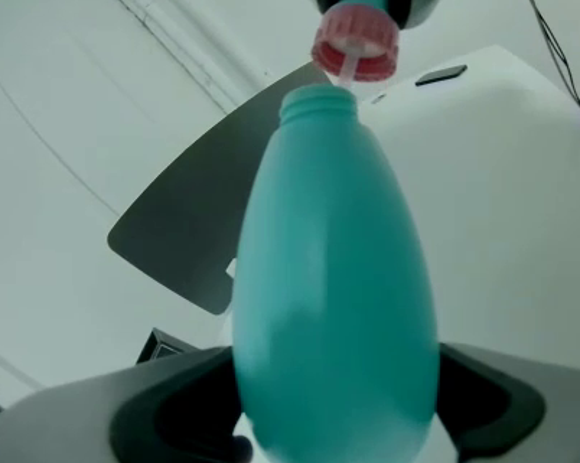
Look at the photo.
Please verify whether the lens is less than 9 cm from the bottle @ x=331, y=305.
Yes
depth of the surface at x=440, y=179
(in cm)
24.6 cm
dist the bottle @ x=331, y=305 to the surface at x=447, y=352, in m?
0.059 m
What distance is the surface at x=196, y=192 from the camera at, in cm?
38.2 cm
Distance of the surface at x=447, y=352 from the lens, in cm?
6.8 cm
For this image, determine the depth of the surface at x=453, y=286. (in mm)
157 mm
